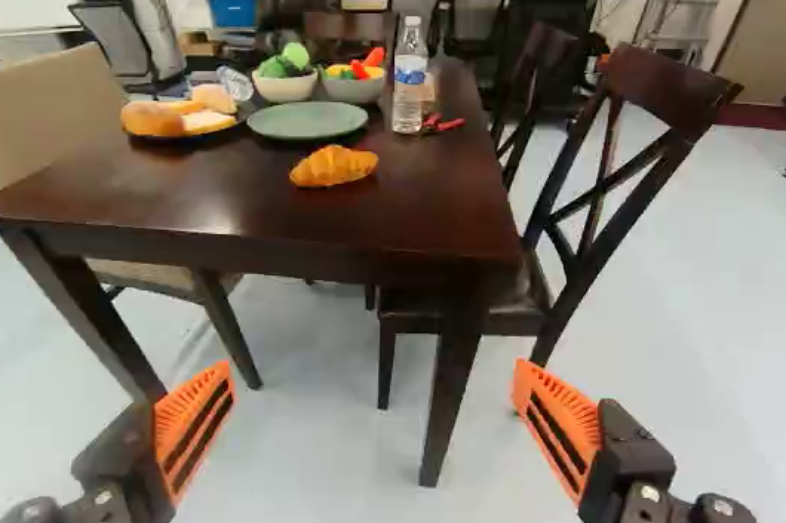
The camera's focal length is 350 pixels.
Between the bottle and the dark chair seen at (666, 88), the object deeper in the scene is the bottle.
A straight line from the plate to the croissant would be 32.7 cm long.
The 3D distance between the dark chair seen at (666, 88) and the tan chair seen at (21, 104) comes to 126.2 cm.
